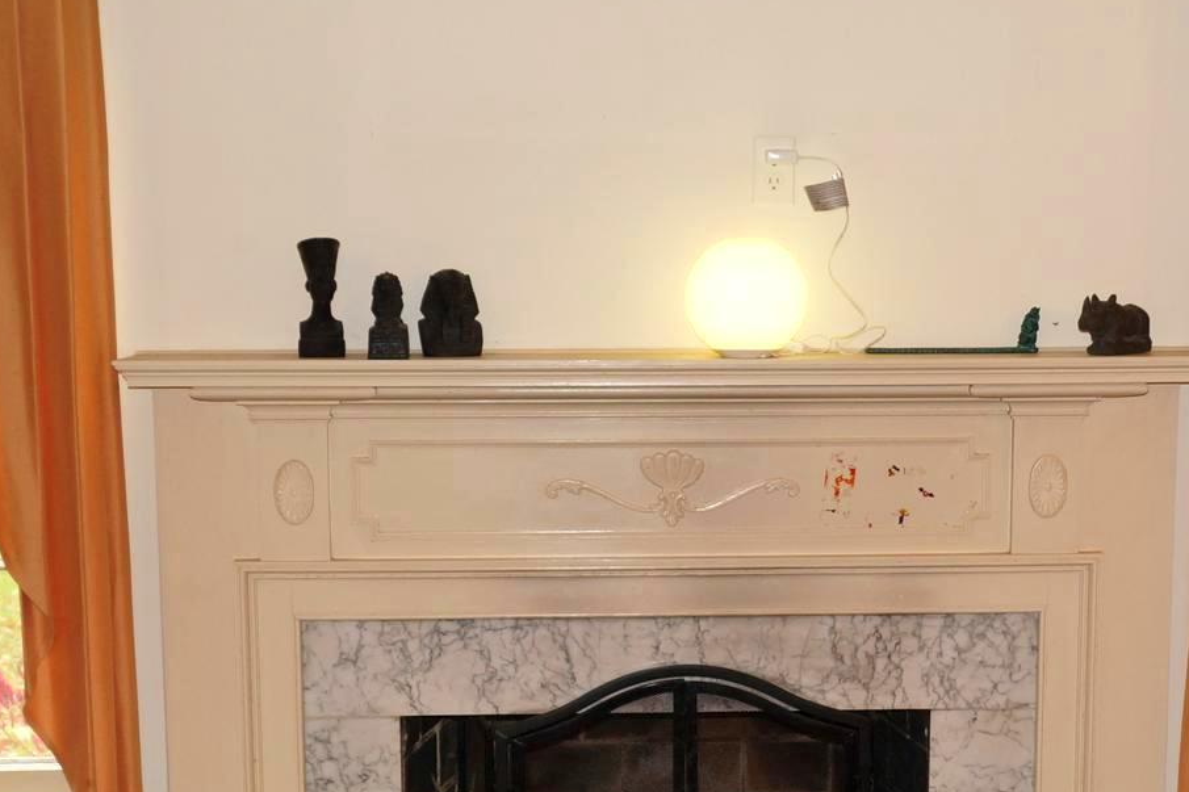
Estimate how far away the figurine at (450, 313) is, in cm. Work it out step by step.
Edges: (450, 269), (450, 357)
Actual span ≈ 14.4 cm
Span in pixels = 357 - 269 = 88 px
Focal length ≈ 2020 px
Depth = focal length × actual span / span in pixels = 2020 × 14.4 / 88 = 330.5 cm
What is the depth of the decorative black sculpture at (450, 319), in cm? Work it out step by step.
Edges: (449, 268), (449, 357)
Actual span ≈ 14.4 cm
Span in pixels = 357 - 268 = 89 px
Depth = focal length × actual span / span in pixels = 2020 × 14.4 / 89 = 326.8 cm
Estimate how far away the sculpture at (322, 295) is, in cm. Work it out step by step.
Edges: (322, 236), (321, 359)
Actual span ≈ 19.7 cm
Span in pixels = √((322 - 321)² + (359 - 236)²) = 123 px
Depth = focal length × actual span / span in pixels = 2020 × 19.7 / 123 = 323.5 cm
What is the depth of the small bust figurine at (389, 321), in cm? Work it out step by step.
Edges: (387, 272), (387, 360)
Actual span ≈ 14.1 cm
Span in pixels = 360 - 272 = 88 px
Depth = focal length × actual span / span in pixels = 2020 × 14.1 / 88 = 323.7 cm
